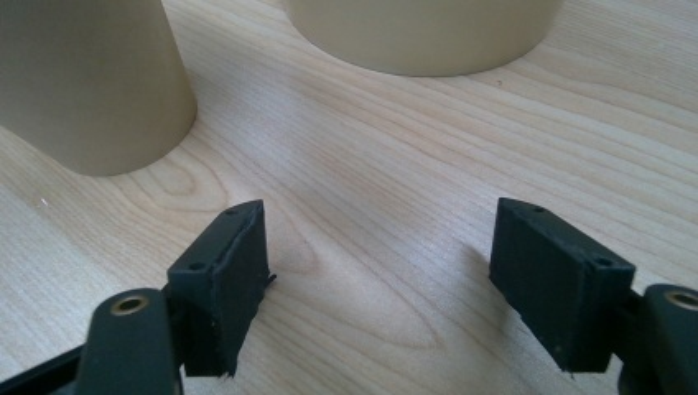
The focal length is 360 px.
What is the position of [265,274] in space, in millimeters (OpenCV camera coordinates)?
(-23, 22, 102)

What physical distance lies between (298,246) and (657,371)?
0.085 m

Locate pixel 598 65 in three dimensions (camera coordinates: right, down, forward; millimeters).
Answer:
(107, -56, 152)

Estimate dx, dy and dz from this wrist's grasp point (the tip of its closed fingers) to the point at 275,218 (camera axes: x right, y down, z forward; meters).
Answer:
(-0.032, 0.000, 0.003)

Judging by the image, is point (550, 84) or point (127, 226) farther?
point (550, 84)

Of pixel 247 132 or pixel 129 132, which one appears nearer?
pixel 129 132

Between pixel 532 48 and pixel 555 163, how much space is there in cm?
6.2

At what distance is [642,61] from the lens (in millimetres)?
153

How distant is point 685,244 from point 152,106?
0.172 m

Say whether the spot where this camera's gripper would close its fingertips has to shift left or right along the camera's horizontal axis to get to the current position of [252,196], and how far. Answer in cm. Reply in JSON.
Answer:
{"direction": "left", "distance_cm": 4.1}

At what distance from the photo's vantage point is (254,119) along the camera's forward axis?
0.449 ft

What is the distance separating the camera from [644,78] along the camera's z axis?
147 millimetres

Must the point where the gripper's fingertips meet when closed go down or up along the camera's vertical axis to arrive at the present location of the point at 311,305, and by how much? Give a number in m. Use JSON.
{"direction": "down", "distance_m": 0.024}

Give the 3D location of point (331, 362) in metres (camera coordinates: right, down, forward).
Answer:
(-0.004, 0.044, 0.094)

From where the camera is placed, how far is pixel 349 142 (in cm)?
13.1

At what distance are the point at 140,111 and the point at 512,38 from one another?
13.8 centimetres

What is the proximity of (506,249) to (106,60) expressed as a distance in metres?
0.111

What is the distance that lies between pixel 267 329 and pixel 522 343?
7.0cm

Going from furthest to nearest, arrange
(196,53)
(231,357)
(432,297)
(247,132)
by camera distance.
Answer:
(196,53) > (247,132) > (432,297) > (231,357)

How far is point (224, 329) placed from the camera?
6.3 cm

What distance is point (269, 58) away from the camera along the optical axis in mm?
155

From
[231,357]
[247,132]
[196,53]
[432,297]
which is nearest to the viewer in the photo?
[231,357]

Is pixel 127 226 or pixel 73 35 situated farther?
pixel 127 226

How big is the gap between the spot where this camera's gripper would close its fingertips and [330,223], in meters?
0.015

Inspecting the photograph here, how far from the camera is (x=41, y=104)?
92 mm

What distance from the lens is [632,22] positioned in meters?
0.166

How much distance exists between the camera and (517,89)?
0.474ft
